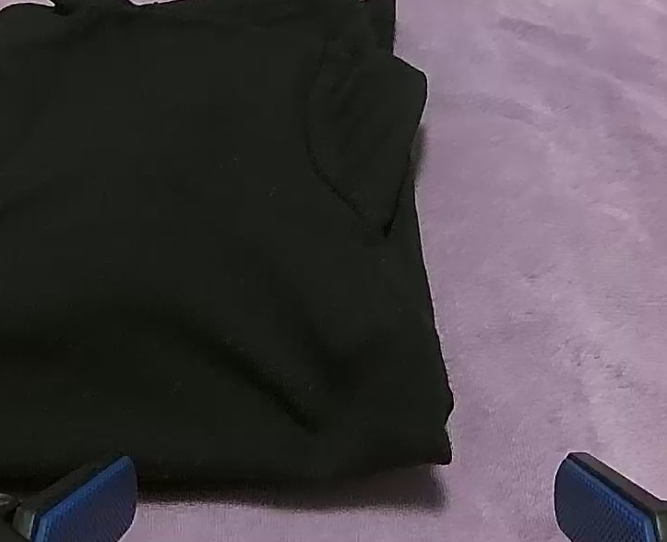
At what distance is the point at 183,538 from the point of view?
21.0cm

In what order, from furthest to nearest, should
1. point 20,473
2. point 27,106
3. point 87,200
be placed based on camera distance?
point 27,106 → point 87,200 → point 20,473

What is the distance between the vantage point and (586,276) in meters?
0.258

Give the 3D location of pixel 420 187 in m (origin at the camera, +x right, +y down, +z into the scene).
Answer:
(0.037, -0.035, 0.290)

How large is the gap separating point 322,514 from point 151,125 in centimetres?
17.5

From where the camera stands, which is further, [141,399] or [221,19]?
[221,19]

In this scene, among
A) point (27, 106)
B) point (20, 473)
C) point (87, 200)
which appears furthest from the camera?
point (27, 106)

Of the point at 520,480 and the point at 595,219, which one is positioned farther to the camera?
the point at 595,219

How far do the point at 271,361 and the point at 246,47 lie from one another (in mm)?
171

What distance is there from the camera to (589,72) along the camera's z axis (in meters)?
0.328

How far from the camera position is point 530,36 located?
1.137ft

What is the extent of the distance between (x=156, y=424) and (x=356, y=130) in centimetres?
14.1

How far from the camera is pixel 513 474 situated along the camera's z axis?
0.705 ft

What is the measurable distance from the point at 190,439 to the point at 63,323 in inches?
2.40

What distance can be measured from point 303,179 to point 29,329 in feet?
0.382

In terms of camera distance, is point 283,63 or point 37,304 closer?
point 37,304

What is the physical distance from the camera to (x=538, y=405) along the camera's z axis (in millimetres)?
227

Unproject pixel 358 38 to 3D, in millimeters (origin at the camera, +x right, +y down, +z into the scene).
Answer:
(12, -116, 329)

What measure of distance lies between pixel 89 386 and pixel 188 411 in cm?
3.7

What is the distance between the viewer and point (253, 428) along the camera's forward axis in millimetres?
215

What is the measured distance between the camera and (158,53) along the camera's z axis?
0.319 metres

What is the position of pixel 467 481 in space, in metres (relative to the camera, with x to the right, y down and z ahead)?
(0.044, 0.069, 0.216)

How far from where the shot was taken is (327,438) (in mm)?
212
